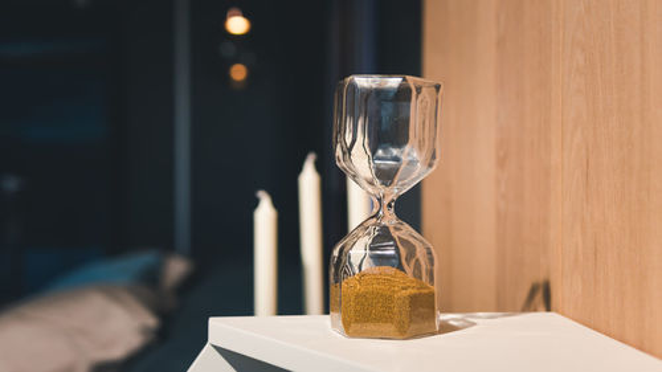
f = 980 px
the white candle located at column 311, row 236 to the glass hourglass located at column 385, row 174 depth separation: 104 mm.
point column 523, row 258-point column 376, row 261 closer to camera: Point column 376, row 261.
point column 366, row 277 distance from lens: 615 mm.
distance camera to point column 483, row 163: 795 mm.
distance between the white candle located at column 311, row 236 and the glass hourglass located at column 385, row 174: 123 mm.
